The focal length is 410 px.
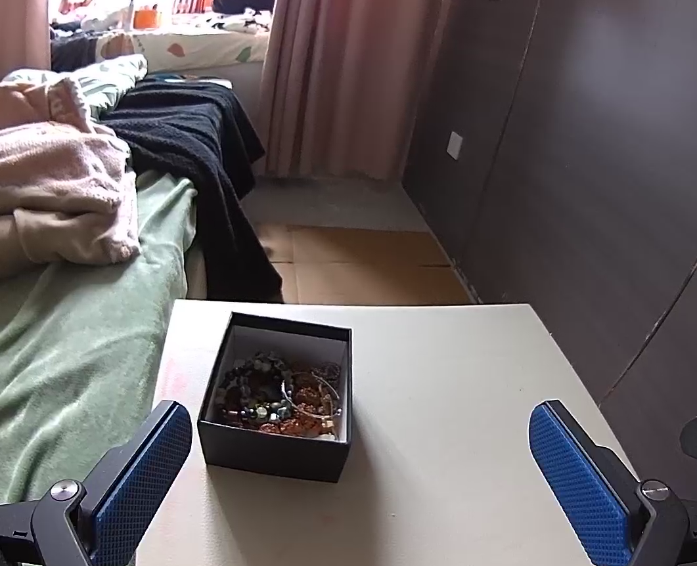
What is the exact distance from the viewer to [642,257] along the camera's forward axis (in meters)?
0.628

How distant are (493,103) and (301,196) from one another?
852 mm

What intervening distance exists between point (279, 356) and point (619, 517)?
30.6 centimetres

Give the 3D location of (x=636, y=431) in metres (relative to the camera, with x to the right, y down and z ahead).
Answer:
(0.558, 0.290, 0.602)

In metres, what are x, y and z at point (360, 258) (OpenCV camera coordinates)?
(0.039, -0.081, 1.341)

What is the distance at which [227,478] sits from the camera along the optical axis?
0.263m

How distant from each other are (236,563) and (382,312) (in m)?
0.303

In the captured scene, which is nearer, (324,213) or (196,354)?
(196,354)

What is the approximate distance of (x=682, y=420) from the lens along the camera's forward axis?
501 millimetres

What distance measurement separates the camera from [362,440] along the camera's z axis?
1.026ft

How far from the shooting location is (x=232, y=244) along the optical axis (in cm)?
82.4

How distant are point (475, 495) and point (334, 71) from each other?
5.081ft

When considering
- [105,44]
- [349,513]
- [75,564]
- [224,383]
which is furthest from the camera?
[105,44]

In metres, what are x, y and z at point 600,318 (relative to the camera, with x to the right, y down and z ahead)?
(0.533, 0.076, 0.735)

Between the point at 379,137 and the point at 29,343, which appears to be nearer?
the point at 29,343

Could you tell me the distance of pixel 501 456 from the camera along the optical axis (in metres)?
0.312

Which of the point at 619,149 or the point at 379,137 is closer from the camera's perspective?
the point at 619,149

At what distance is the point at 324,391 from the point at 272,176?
4.851ft

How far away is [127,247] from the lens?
449 millimetres

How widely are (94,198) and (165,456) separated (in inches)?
18.27

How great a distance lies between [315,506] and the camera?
0.849 ft

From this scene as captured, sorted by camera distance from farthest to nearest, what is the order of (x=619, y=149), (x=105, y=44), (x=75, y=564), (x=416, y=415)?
(x=105, y=44) > (x=619, y=149) > (x=416, y=415) > (x=75, y=564)

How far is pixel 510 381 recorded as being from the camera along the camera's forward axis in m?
0.386
